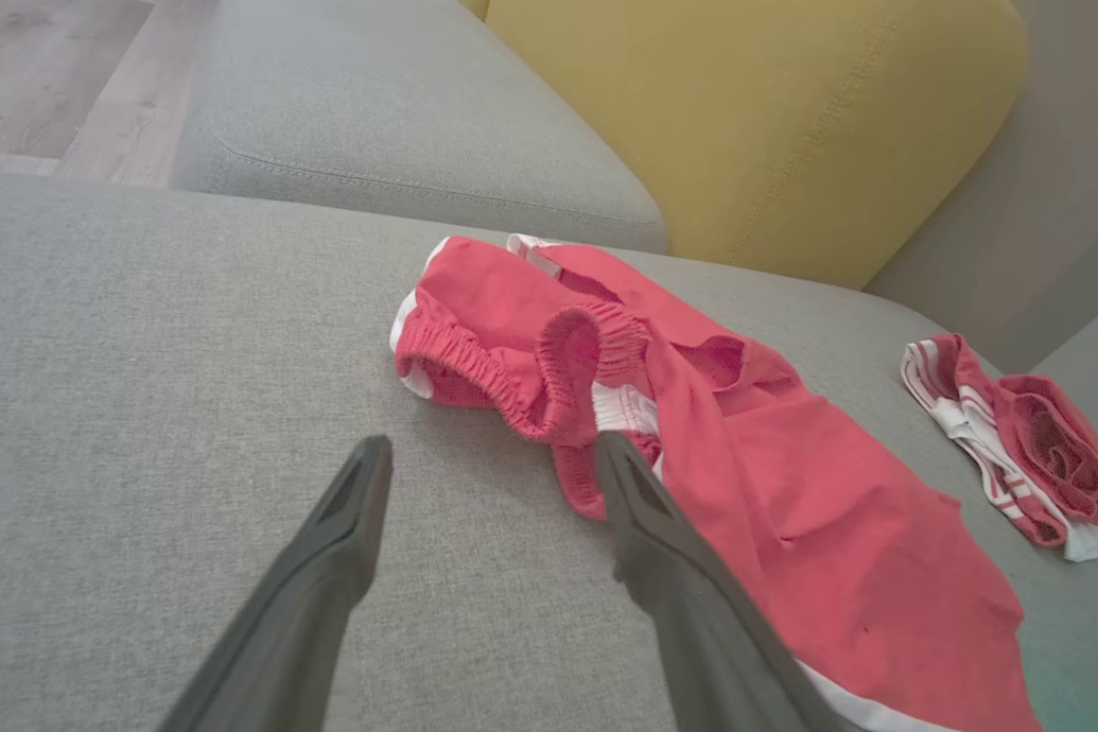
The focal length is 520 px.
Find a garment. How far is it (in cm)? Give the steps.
Pixel: (875, 606)
Edges: (435, 251), (1026, 696)
Size in the image = sqrt((1026 - 435)^2 + (696 - 251)^2) = 740 px
Physical size ≈ 34.4 cm
Depth = focal length * physical size / size in the image = 520 * 34.4 / 740 = 24.2 cm
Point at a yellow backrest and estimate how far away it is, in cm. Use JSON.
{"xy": [800, 115], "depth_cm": 55.1}
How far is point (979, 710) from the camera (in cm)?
21.3
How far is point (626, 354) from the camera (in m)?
0.194
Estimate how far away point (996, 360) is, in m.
0.658
